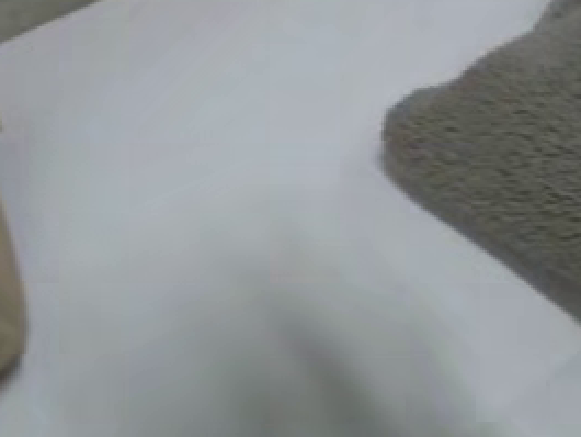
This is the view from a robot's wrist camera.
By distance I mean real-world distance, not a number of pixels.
The distance of the point at 82,183 from the point at 329,286 is about 170 mm.
The scene depth at the point at 224,275 is 337 mm.
Out of the point at 47,49 and the point at 272,315, the one further from the camera is the point at 47,49.
